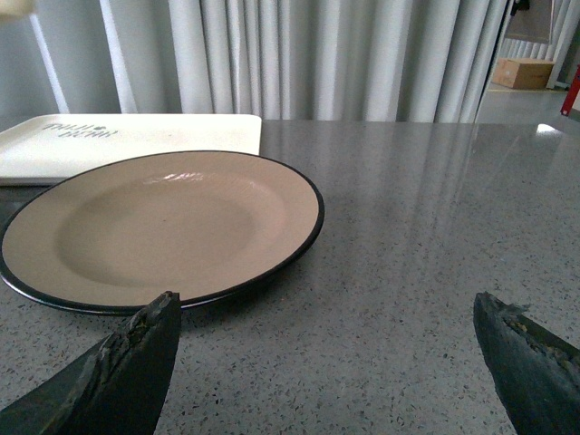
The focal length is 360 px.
tool tip to the plate at pixel (x=163, y=222) = 24 cm
